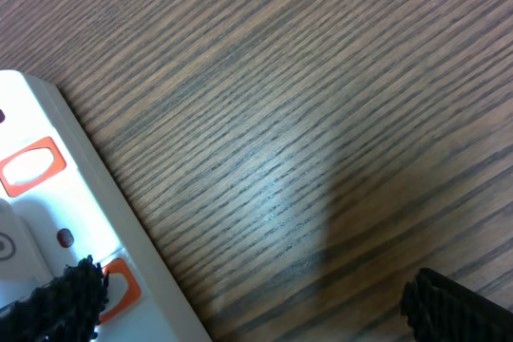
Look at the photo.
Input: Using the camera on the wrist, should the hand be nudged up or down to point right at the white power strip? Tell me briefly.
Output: Move the hand up.
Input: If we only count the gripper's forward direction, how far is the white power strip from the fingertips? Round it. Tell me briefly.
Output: That'd be 3 cm.
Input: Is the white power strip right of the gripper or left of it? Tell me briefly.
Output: From what I can see, left.
